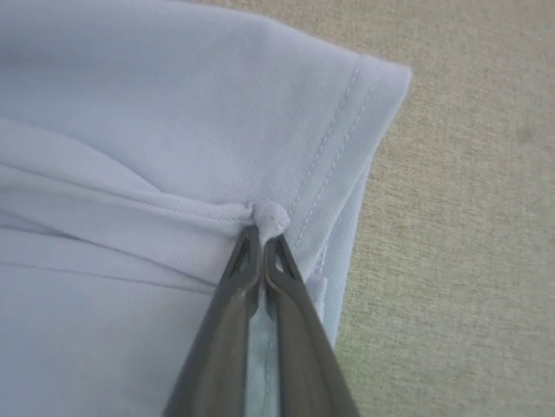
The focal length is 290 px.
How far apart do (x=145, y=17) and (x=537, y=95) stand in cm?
18.4

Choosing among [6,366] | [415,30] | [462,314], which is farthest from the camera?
[415,30]

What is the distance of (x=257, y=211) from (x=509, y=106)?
13.2 cm

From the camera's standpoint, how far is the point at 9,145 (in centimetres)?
8.6

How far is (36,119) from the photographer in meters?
0.094

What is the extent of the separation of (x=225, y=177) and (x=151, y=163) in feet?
0.089

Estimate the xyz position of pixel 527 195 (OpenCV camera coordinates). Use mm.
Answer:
(110, -6, 133)

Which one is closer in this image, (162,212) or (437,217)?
(162,212)

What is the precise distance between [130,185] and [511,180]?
158 mm

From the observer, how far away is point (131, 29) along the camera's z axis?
9.8 cm

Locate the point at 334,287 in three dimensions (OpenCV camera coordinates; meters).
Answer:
(0.020, 0.028, 0.105)

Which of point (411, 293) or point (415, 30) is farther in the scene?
point (415, 30)

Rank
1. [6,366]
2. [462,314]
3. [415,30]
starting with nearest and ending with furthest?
[6,366] → [462,314] → [415,30]

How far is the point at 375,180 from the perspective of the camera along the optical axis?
11.8 centimetres

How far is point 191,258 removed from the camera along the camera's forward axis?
0.095 m

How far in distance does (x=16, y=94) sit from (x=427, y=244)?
0.166 m

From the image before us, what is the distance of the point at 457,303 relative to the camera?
0.384 feet

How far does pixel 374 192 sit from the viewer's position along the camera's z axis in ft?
0.385

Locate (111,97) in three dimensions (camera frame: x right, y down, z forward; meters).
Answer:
(-0.061, -0.041, 0.100)

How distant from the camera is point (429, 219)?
12.0 centimetres

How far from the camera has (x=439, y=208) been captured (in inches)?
4.80

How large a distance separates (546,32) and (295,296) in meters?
0.208
